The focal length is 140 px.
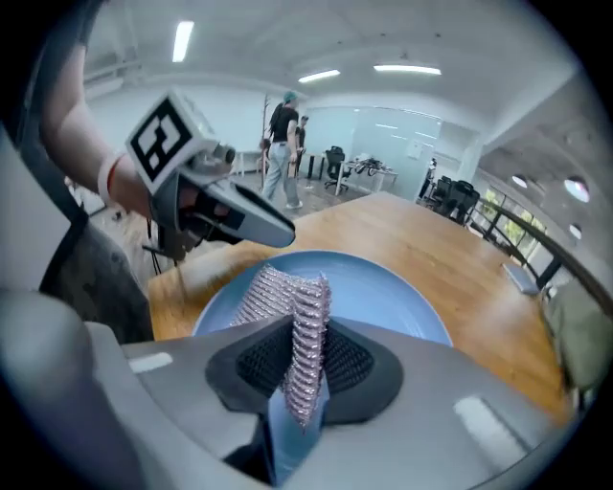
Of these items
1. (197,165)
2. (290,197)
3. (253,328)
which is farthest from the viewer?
(290,197)

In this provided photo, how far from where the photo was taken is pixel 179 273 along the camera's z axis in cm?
17.5

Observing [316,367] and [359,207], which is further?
[359,207]

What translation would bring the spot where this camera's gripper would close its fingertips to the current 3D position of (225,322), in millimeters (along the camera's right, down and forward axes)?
(-71, 21, 12)

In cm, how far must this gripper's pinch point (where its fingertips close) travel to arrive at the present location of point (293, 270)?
8.1

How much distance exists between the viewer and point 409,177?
2.823 m

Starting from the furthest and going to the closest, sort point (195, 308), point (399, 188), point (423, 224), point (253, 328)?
point (399, 188) → point (423, 224) → point (195, 308) → point (253, 328)

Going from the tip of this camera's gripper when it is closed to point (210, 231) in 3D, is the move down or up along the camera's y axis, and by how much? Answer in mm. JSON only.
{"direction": "up", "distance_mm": 70}

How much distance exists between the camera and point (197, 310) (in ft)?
0.453

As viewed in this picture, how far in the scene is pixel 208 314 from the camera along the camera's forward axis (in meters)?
0.110

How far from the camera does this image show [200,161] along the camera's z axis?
0.101 m

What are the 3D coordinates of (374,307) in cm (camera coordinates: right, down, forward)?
(8.3, 7.5, 16.0)

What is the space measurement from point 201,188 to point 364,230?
32.2cm

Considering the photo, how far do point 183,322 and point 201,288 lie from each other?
0.051m

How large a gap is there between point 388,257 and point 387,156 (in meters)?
3.896

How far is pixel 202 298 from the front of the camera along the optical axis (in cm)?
15.2

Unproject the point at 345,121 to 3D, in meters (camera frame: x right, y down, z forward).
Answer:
(1.021, -3.354, 3.078)

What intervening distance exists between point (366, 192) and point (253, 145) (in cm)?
364.4

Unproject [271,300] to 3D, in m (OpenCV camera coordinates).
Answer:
(-0.030, 0.046, 0.115)

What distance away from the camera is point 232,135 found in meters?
3.245

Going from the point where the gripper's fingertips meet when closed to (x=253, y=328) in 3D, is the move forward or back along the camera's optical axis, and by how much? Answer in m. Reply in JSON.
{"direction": "back", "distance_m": 0.027}

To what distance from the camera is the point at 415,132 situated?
7.480ft

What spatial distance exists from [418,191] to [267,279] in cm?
406.5

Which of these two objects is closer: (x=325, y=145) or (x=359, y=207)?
(x=359, y=207)

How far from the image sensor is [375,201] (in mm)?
538

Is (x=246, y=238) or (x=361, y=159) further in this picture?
(x=361, y=159)

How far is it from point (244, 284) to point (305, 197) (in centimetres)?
272.8
